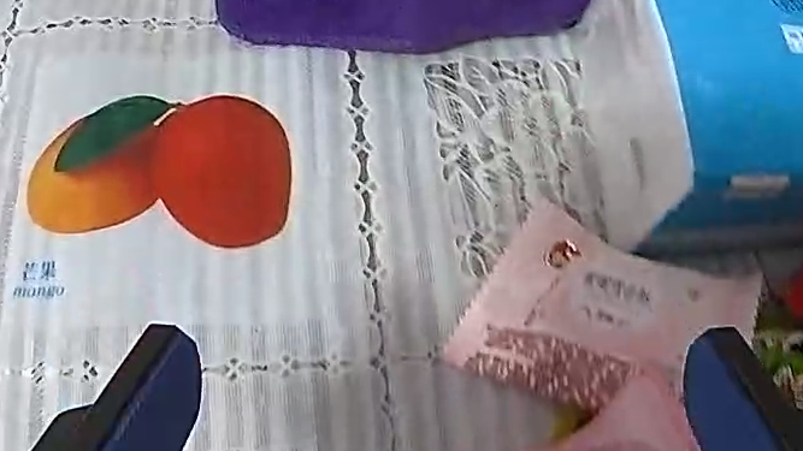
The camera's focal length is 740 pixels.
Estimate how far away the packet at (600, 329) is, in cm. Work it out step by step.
Physical span ~ 4.3 cm
Edges: (574, 407), (627, 253)
Span in the image = sqrt((627 - 574)**2 + (407 - 253)**2) = 163 px
Distance from the camera = focal length * physical span / span in the image = 740 * 4.3 / 163 = 19.5 cm
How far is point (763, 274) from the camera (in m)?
0.22
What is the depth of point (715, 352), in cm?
10.1
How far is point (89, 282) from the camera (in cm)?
18.8
